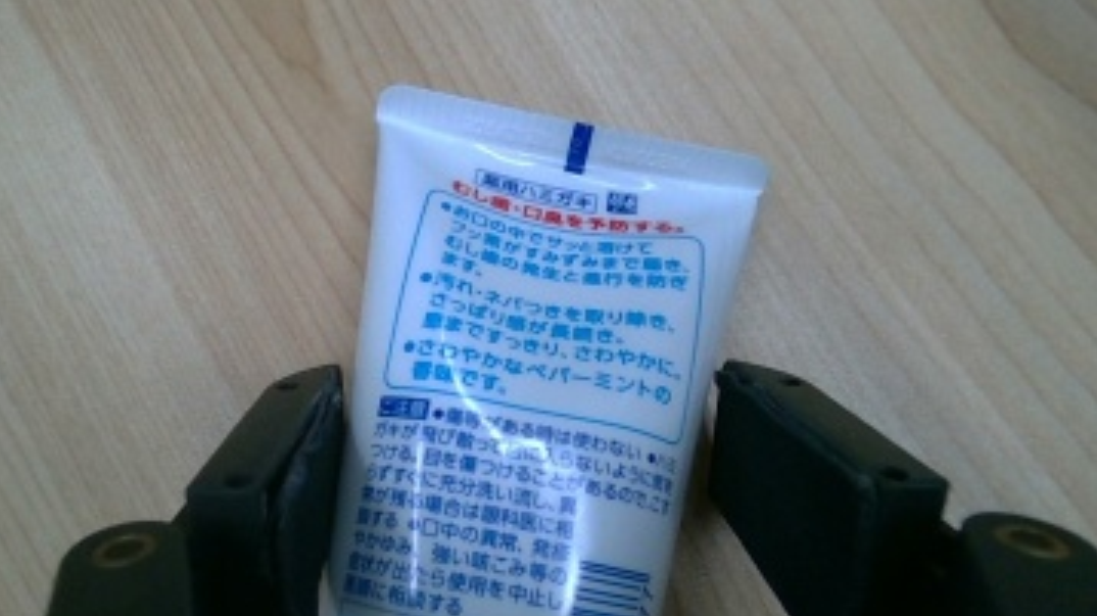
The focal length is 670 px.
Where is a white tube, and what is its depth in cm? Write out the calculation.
Position in the image: (528, 439)
Opposite edges: (351, 406), (692, 448)
Span in pixels = √((692 - 351)² + (448 - 406)²) = 344 px
True span ≈ 4.2 cm
Depth = focal length × true span / span in pixels = 670 × 4.2 / 344 = 8.2 cm
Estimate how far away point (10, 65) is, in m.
0.115
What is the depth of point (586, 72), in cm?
11.5
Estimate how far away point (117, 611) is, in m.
0.054
